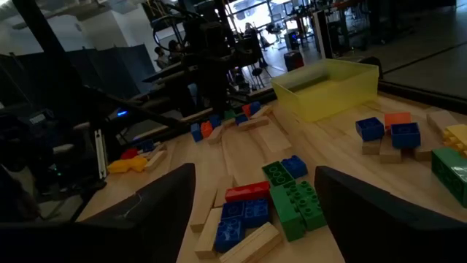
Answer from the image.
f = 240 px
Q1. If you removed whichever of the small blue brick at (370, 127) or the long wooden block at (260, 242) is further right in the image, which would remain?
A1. the long wooden block

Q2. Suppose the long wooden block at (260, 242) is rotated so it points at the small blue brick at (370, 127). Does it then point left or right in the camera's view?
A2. right

